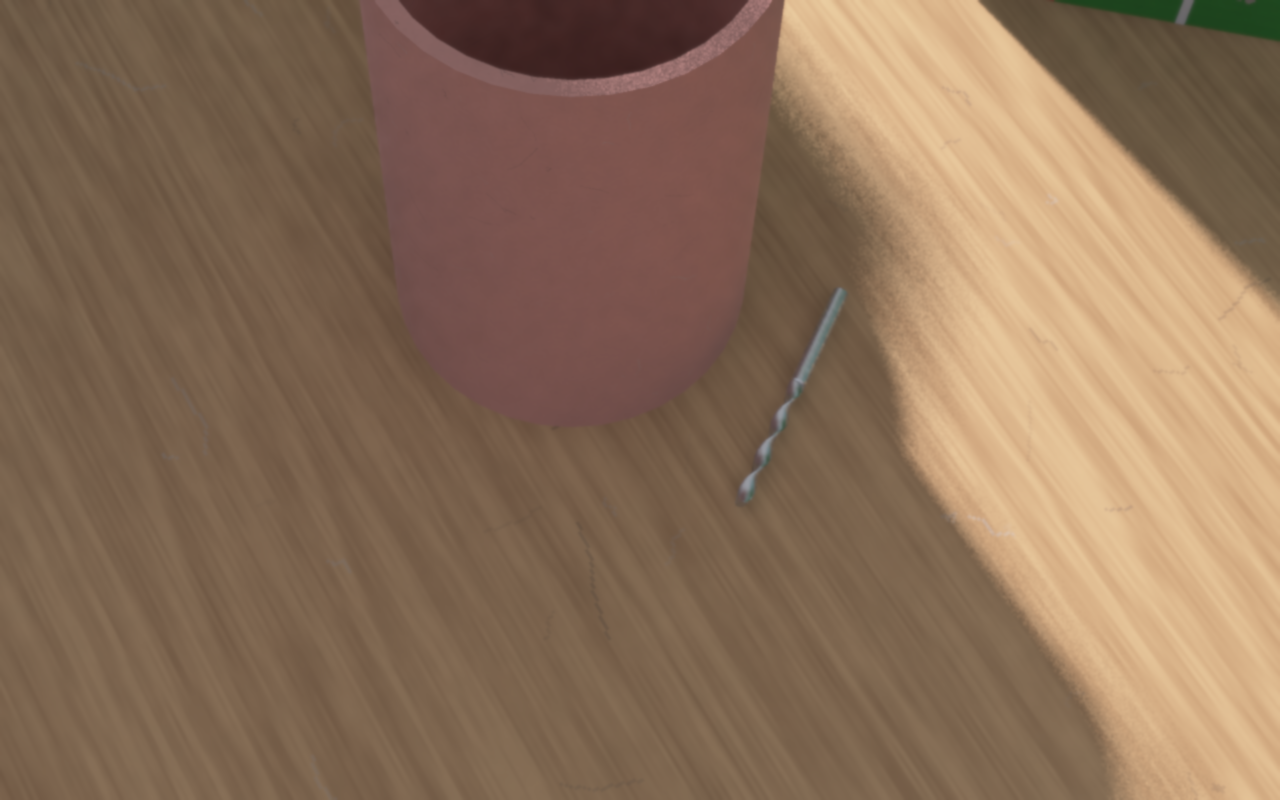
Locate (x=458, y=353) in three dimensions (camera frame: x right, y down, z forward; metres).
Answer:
(-0.033, -0.008, 0.395)

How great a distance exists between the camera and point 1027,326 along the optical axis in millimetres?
419

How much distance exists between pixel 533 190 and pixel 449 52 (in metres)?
0.029

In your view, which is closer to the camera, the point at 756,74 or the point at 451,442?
the point at 756,74

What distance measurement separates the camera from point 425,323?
39.8cm

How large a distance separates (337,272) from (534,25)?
0.062 metres

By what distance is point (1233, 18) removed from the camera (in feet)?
1.476

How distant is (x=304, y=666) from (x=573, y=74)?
0.123 meters

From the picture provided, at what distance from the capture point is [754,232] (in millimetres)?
428

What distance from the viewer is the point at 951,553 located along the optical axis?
1.300 ft

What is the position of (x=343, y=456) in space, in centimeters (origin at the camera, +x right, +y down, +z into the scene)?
(-5.5, 1.0, 40.2)

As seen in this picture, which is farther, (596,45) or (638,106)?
(596,45)

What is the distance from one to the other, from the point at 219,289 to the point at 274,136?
0.037m

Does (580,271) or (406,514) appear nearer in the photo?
(580,271)

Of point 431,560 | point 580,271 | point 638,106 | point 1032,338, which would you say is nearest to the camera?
point 638,106

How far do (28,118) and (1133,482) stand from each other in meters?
0.227

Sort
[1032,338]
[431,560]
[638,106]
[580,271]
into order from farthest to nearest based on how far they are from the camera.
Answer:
[1032,338], [431,560], [580,271], [638,106]

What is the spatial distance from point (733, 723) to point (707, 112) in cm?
11.1

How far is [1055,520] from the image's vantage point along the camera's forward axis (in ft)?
1.312

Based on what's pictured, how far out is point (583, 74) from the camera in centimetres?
41.6

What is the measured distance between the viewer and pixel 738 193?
0.365 meters

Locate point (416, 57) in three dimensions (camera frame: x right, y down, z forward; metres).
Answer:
(-0.033, -0.051, 0.322)

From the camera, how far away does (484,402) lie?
406 mm
